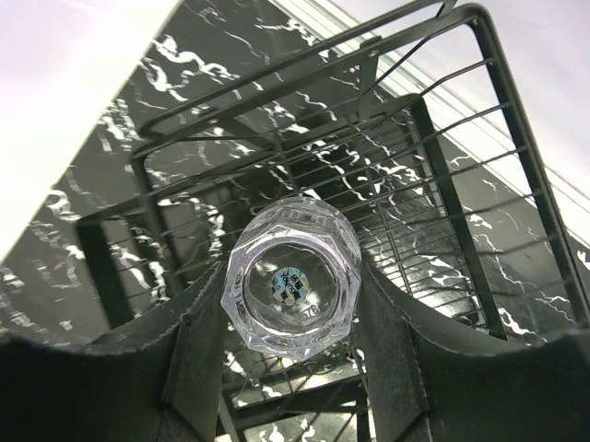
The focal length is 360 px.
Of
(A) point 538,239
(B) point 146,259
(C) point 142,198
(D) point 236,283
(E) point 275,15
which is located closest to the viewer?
(D) point 236,283

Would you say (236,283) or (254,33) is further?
(254,33)

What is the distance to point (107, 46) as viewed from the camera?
17.54 inches

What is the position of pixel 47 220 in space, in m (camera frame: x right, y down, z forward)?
(-0.347, -0.006, 0.494)

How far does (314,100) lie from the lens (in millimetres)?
439

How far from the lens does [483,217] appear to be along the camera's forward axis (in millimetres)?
416

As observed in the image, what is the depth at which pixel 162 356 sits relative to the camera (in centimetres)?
7.1

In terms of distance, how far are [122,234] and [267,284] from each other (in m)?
0.41

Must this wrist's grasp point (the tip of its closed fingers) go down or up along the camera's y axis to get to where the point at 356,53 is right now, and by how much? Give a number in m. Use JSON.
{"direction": "up", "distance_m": 0.114}

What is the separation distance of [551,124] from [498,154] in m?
0.06

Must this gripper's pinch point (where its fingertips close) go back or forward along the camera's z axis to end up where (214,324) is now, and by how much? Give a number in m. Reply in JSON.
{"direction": "back", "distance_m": 0.035}

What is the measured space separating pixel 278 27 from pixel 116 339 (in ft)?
1.48

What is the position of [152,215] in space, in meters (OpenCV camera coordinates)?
(-0.083, -0.006, 0.205)

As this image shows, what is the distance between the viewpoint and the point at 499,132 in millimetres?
409

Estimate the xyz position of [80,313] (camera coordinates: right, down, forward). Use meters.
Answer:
(-0.301, 0.122, 0.494)

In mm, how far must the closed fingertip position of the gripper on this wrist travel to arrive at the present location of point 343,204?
297

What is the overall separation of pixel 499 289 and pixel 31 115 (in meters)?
0.59

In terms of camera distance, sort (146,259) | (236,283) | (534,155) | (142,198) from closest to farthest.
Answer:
(236,283) → (534,155) → (142,198) → (146,259)

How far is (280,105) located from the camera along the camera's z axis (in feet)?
1.46

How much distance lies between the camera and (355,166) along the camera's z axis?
1.422ft

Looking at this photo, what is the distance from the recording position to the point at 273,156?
0.44 metres

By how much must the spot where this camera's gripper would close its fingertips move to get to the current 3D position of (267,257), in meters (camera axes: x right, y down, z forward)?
(-0.010, -0.007, -0.016)

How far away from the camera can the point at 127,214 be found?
47.2 cm

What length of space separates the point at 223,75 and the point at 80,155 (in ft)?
0.73

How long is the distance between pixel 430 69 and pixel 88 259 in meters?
0.45

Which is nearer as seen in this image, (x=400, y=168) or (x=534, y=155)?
(x=534, y=155)
